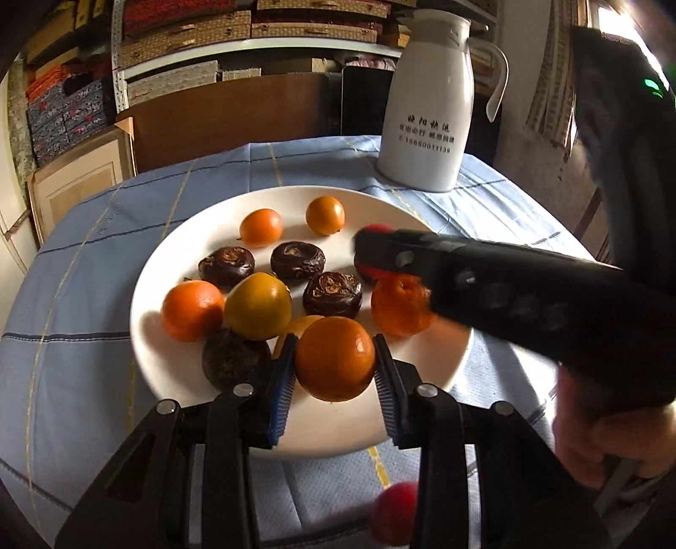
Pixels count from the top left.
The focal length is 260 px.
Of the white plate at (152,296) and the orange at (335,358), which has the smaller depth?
the orange

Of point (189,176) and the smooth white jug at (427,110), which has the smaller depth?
the smooth white jug at (427,110)

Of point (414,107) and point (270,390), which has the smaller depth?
point (270,390)

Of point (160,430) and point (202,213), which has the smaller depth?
point (160,430)

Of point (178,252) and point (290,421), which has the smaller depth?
point (290,421)

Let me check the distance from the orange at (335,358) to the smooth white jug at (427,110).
roughly 13.8 inches

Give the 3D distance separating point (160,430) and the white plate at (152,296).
roughly 5.5 inches

